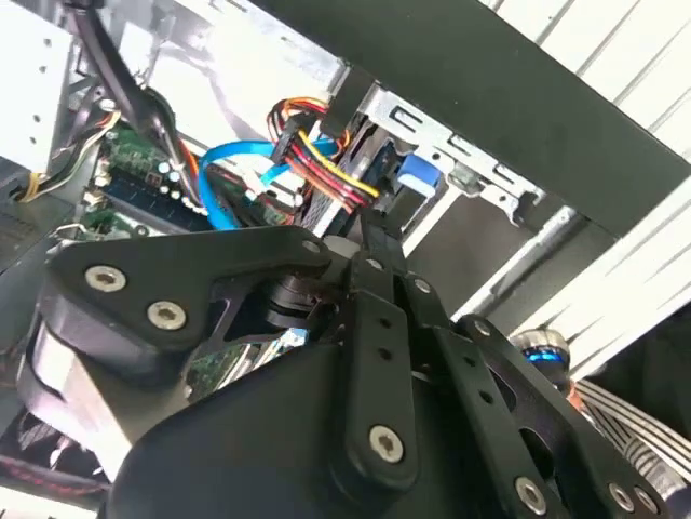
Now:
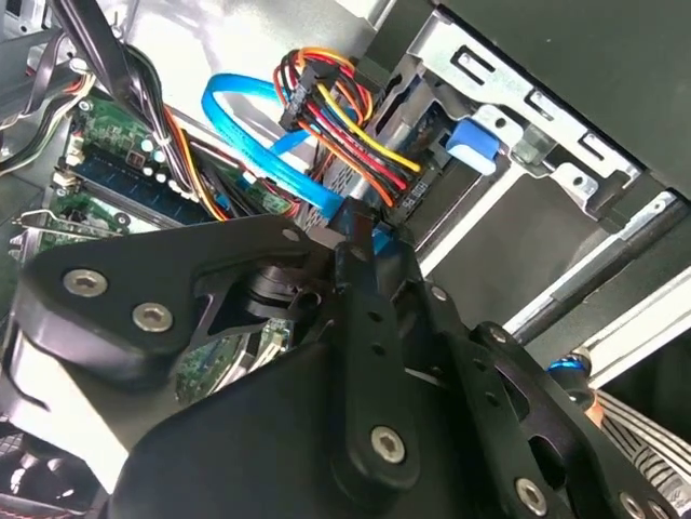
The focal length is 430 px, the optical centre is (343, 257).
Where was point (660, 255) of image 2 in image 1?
[568, 256]
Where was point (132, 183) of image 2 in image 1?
[151, 200]
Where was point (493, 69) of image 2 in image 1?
[422, 121]
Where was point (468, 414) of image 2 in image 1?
on the gripper
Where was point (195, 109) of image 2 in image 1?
[205, 135]
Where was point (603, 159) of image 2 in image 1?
[513, 183]
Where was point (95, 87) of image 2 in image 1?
[120, 120]
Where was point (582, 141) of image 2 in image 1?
[495, 170]
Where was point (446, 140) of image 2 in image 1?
[397, 170]
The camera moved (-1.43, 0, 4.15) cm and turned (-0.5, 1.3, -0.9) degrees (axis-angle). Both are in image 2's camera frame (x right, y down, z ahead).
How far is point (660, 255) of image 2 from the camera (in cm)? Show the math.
Same point in image 1: (568, 256)
Lens distortion: small
Without the rotation = (568, 256) rotated by (0.5, -1.3, 0.9) degrees = (556, 256)
Parallax in x = 556 − 660 = -104 px
Pixels from centre = 556 − 343 = 213 px
Depth = (focal length × move right − pixels from centre × move ahead) ÷ parallax = (430 × (-1.43) − 213 × 4.15) ÷ (-104) = (-614.9 − 883.95) ÷ (-104) = -1498.85 ÷ (-104) = 14.4 cm
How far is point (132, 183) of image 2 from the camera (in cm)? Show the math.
Same point in image 1: (151, 200)
Lens distortion: small
Without the rotation = (151, 200) rotated by (0.5, -1.3, 0.9) degrees = (140, 192)
Parallax in y = 192 − 183 = 9 px, too small to triangulate
Depth ≈ 28.3 cm
